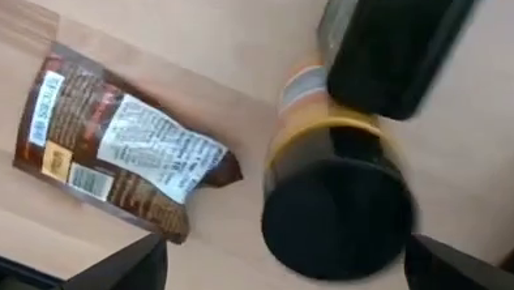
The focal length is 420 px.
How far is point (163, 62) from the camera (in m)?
0.214
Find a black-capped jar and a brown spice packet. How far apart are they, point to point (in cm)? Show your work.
Black-capped jar: at (334, 207), depth ~ 11.2 cm
Brown spice packet: at (125, 148), depth ~ 22.7 cm
Gap across the image ~ 9.1 cm
Depth gap = 22.7 - 11.2 = 11.5 cm
Distance = sqrt(gap across the image**2 + depth gap**2) = sqrt(9.1**2 + 11.5**2) = 14.7 cm
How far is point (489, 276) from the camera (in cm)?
8.0
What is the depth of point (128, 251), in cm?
9.3
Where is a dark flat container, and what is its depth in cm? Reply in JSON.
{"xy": [408, 18], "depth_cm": 11.5}
